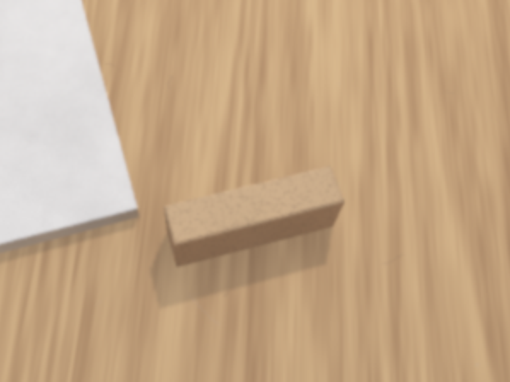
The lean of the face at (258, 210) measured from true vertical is 89°.
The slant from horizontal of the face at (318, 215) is 89°.
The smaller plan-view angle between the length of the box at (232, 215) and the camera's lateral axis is 17°.
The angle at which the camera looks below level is 64°.
